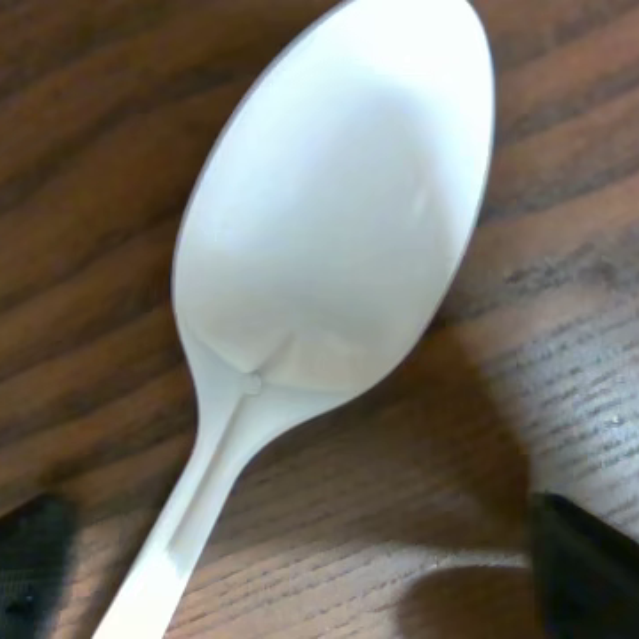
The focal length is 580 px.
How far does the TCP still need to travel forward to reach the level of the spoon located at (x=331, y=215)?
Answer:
0.007m
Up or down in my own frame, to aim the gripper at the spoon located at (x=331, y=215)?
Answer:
Up
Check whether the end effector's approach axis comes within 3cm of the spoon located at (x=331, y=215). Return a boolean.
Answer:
False
